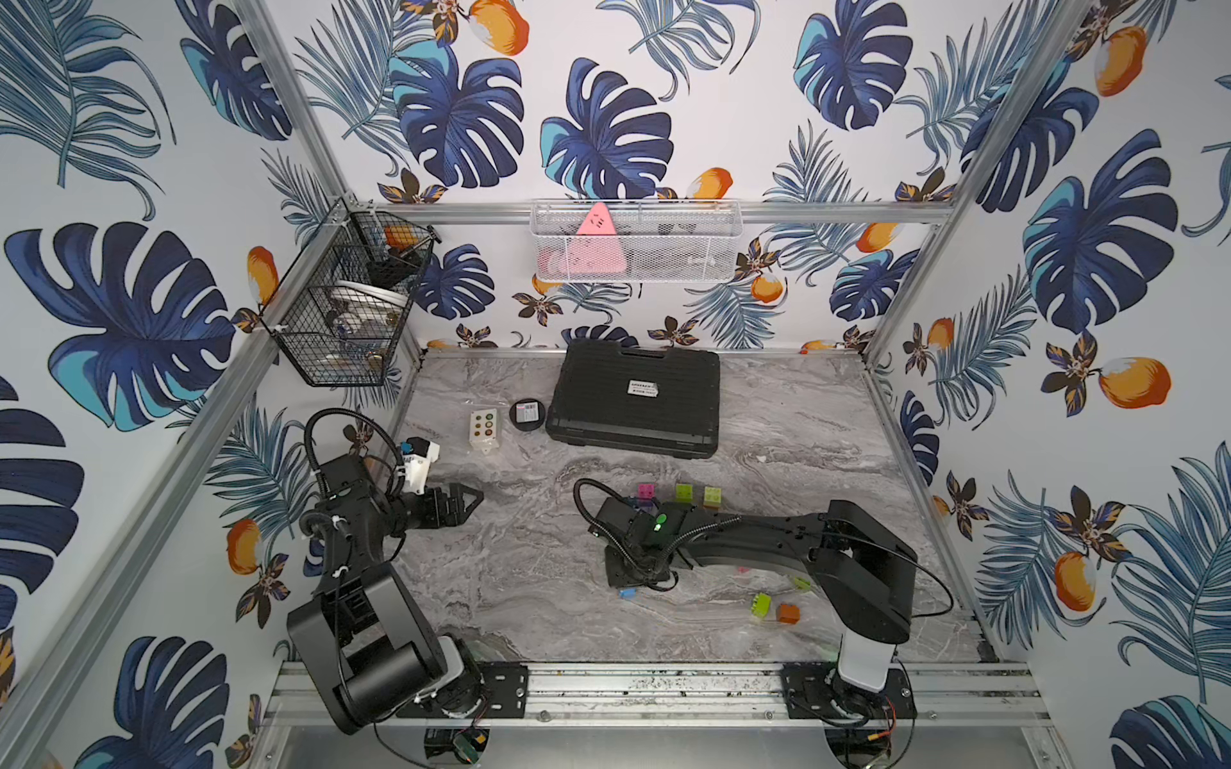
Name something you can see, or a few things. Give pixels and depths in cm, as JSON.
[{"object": "green lego brick", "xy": [761, 605], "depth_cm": 82.6}, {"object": "aluminium base rail", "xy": [663, 696], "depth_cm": 76.4}, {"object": "orange lego brick", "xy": [787, 613], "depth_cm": 83.7}, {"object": "black round tape roll", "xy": [527, 415], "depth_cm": 109.0}, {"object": "black wire basket", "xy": [340, 321], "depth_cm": 84.7}, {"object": "black plastic tool case", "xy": [599, 387], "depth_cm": 106.9}]
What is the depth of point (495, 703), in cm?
76.0
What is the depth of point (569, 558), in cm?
90.4
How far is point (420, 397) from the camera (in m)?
1.161
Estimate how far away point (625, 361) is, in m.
1.134
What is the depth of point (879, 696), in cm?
63.1
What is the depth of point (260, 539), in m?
0.741
